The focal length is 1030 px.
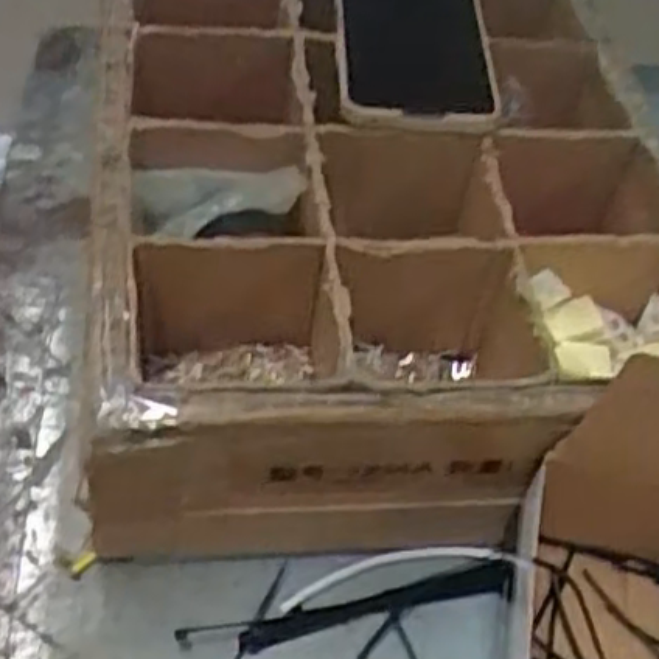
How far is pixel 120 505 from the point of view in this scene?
1.347ft

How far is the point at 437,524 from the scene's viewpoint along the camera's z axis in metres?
0.448

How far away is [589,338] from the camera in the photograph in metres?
0.468

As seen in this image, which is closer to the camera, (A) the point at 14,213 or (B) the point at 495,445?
(B) the point at 495,445

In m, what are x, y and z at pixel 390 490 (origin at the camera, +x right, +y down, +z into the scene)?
(0.026, 0.067, 0.427)

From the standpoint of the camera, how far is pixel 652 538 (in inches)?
17.40

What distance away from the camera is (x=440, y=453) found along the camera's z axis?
16.24 inches

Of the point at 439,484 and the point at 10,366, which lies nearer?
the point at 439,484

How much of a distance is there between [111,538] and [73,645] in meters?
0.046

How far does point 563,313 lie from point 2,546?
274 mm

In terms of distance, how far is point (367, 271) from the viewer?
45.2cm

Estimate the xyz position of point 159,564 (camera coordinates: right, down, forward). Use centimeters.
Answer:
(-7.4, 10.2, 44.3)

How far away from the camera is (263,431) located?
1.262 ft

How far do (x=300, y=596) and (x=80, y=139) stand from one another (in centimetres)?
31.5

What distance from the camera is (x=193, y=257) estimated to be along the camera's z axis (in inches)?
17.09

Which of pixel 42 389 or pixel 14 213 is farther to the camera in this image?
pixel 14 213

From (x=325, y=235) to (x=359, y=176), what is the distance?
3.02 inches

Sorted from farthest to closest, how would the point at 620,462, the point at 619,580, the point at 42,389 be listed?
the point at 42,389, the point at 619,580, the point at 620,462

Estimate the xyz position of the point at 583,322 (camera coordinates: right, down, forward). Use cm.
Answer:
(11.7, -0.3, 47.4)

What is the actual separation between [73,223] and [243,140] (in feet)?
0.437

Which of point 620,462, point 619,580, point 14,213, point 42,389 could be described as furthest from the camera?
point 14,213

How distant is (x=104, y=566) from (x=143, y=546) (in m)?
0.022

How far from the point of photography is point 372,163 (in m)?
0.502
